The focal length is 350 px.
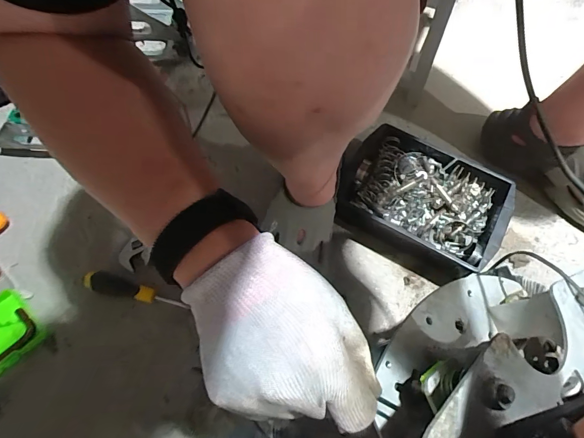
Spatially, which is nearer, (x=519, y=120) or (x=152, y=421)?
(x=152, y=421)

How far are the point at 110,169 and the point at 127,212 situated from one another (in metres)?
0.036

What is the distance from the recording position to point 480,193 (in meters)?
0.541

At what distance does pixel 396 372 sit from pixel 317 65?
229mm

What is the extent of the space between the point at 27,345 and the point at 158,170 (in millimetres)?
452

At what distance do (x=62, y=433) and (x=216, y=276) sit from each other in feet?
1.439

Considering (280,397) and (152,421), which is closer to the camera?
(280,397)

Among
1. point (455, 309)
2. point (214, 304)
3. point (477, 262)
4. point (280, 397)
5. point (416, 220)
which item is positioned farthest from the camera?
point (416, 220)

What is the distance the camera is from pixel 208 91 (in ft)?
2.514

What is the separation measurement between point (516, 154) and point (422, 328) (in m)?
0.439

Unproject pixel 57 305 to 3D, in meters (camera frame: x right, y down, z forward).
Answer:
(-0.339, 0.127, 0.556)

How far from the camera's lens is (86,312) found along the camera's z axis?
1.815 feet

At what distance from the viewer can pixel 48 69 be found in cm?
25.5

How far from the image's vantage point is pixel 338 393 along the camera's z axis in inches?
7.20

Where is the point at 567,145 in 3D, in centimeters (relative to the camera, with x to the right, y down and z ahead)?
(43.4, -11.6, 51.8)

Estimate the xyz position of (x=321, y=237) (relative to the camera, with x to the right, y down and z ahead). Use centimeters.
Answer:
(4.4, 2.7, 50.7)

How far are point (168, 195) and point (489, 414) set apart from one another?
0.239 metres

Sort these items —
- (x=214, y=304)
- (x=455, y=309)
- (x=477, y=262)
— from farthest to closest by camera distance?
(x=477, y=262) → (x=455, y=309) → (x=214, y=304)

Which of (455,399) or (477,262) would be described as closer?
(455,399)

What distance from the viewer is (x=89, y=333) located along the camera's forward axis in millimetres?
543

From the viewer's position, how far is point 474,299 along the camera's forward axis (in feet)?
1.125

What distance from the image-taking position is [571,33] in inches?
31.60

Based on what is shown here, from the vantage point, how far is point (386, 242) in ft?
1.921
